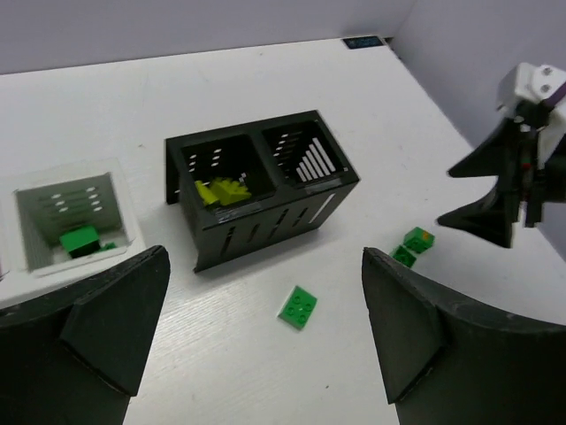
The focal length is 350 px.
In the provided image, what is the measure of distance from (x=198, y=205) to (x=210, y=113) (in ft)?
0.892

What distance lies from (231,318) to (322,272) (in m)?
0.138

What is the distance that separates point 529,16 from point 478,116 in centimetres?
18.4

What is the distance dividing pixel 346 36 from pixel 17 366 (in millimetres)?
827

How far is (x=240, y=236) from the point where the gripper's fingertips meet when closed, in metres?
0.232

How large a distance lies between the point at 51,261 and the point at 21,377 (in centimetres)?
33.9

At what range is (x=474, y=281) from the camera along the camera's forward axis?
0.535 m

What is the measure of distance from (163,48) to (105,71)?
99mm

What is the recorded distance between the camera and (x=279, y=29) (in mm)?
646

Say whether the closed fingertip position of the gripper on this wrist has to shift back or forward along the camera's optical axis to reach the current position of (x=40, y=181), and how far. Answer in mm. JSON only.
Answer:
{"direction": "forward", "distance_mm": 144}

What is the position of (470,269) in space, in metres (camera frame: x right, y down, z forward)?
(0.305, 0.085, 0.543)

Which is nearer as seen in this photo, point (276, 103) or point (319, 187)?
point (319, 187)

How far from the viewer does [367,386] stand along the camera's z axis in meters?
0.417

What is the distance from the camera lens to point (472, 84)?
2.311ft

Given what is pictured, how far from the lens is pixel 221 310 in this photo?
0.413m

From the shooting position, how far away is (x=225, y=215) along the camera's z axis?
327 mm

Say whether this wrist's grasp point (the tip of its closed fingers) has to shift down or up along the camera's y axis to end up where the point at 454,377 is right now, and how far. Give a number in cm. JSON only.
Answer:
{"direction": "down", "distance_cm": 1.7}

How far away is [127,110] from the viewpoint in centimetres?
50.8

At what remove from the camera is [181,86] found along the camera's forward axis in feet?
1.829

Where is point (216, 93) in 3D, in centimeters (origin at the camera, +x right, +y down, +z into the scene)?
(-9.9, -20.1, 57.0)

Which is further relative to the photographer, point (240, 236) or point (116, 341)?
point (240, 236)

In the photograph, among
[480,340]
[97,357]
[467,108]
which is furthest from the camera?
[467,108]

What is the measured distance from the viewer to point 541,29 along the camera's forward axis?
0.582m

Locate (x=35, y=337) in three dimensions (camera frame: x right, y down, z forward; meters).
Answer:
(-0.048, 0.024, 0.068)

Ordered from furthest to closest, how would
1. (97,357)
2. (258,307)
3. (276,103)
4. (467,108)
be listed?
(467,108), (276,103), (258,307), (97,357)

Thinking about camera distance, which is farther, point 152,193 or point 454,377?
point 152,193

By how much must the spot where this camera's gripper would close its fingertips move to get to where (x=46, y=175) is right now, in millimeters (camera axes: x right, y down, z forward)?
(-193, -51, 147)
